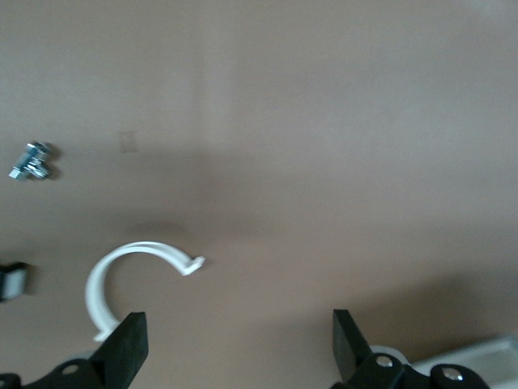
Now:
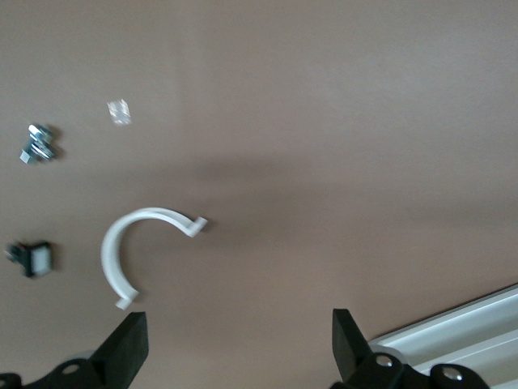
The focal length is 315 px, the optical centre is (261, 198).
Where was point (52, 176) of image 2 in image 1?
[42, 196]
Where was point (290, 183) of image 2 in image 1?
[292, 232]
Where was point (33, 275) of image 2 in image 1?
[3, 299]
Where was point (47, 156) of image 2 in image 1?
[40, 174]
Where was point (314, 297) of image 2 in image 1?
[300, 343]
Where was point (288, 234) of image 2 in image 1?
[284, 281]
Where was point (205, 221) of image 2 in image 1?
[203, 260]
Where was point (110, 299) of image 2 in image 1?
[87, 330]
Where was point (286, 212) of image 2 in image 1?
[285, 260]
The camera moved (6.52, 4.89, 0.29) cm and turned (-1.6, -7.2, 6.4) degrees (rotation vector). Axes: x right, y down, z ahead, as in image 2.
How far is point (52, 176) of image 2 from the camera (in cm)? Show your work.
Match in image 1: (42, 196)
Lens distortion: small
With the camera's turn undone = (42, 196) rotated by (1.6, 7.2, -6.4) degrees = (97, 208)
Disparity in x = 97 − 52 = 45 px
Pixels from centre = 97 − 261 = -164 px
Depth = (focal length × move right − pixels from centre × move ahead) ÷ disparity = (315 × 6.52 − (-164) × 0.29) ÷ 45 = (2053.8 − (-47.56)) ÷ 45 = 2101.36 ÷ 45 = 46.7 cm
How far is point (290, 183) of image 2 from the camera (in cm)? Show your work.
Match in image 1: (292, 232)
Lens distortion: small
With the camera's turn undone = (292, 232) rotated by (1.6, 7.2, -6.4) degrees = (336, 218)
Disparity in x = 336 − 290 = 46 px
Pixels from centre = 336 − 261 = 75 px
Depth = (focal length × move right − pixels from centre × move ahead) ÷ disparity = (315 × 6.52 − 75 × 0.29) ÷ 46 = (2053.8 − 21.75) ÷ 46 = 2032.05 ÷ 46 = 44.2 cm
